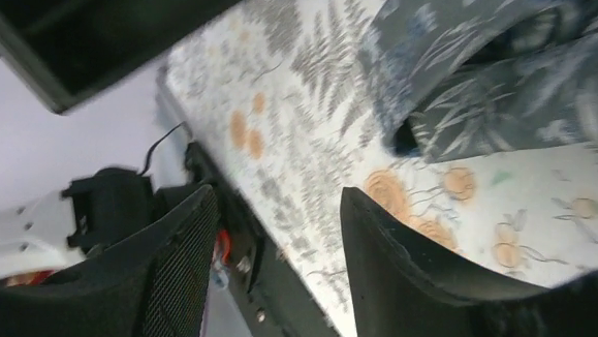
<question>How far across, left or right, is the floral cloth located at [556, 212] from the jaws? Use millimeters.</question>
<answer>Around 111mm to the right.</answer>
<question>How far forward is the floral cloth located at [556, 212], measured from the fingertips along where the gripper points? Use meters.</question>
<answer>0.011m along the approach axis.</answer>
